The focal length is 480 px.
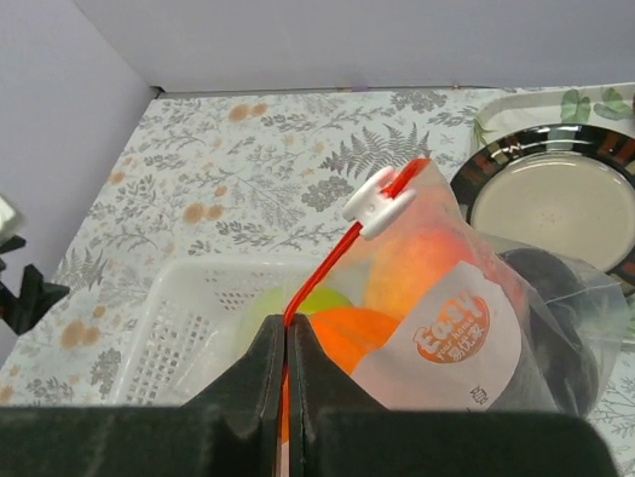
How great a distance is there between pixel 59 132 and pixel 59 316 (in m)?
0.325

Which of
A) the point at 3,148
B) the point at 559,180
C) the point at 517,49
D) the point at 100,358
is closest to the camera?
the point at 559,180

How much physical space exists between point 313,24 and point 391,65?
12.5 centimetres

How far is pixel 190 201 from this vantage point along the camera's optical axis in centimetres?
75.6

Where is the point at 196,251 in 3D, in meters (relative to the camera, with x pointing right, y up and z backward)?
(-0.180, -0.019, -0.698)

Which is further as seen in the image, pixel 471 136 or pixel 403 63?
pixel 403 63

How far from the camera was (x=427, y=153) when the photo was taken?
2.085 feet

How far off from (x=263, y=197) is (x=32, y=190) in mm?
415

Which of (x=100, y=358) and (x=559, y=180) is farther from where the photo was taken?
(x=100, y=358)

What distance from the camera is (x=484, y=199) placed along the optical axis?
1.808ft

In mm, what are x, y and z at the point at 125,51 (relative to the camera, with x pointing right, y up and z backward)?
(-365, 354, -896)

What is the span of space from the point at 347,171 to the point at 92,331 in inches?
17.67

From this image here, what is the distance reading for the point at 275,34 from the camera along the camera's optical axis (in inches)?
28.82

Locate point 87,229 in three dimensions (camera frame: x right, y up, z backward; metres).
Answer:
(-0.407, 0.016, -0.820)

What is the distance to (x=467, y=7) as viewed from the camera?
1.926 feet

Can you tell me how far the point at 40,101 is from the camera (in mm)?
784

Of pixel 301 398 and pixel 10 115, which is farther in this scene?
pixel 10 115

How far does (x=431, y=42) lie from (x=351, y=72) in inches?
5.42

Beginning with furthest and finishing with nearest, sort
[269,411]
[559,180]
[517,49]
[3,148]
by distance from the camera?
[3,148], [517,49], [559,180], [269,411]

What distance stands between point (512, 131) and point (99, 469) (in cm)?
64.1

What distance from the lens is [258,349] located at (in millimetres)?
108

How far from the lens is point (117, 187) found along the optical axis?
33.33 inches

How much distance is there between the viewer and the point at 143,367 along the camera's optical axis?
52.8 cm
